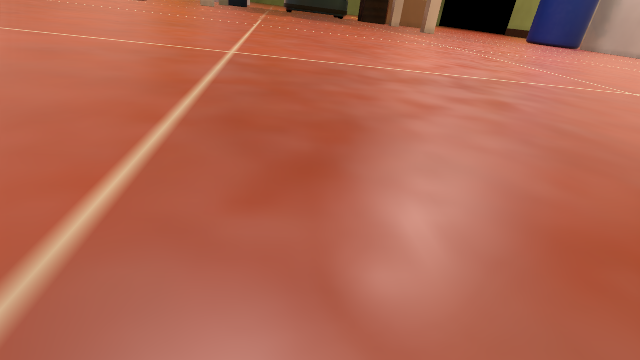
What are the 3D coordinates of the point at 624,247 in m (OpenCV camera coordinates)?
(0.098, 0.022, 0.109)

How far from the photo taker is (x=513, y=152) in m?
0.183

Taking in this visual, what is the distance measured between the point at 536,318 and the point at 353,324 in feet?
0.141

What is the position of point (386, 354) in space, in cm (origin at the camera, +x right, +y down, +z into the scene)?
(1.3, 3.3, 6.5)

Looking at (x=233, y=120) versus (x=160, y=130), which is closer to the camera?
(x=160, y=130)

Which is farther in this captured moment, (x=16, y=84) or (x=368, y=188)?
(x=16, y=84)

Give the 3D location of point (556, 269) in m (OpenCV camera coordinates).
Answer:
(0.066, 0.025, 0.095)

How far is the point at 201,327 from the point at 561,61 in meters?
1.226

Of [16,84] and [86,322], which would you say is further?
[16,84]

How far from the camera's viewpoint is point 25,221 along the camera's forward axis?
0.286 feet

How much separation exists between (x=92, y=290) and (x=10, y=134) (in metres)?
0.103

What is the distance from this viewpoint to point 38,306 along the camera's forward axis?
65 mm

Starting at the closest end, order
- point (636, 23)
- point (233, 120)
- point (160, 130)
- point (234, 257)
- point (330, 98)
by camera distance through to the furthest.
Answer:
point (234, 257), point (160, 130), point (233, 120), point (330, 98), point (636, 23)

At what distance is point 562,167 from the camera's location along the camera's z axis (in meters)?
0.171

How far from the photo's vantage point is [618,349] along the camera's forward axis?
72mm

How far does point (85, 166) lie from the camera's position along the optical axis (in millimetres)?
116

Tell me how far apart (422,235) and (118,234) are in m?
0.084

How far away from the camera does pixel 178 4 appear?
1496mm

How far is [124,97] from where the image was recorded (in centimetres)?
19.1

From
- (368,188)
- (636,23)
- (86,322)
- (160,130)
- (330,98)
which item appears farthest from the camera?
(636,23)

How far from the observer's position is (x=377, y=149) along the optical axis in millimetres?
163

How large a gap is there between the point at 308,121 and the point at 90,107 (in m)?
0.110

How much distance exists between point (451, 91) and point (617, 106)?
195 mm
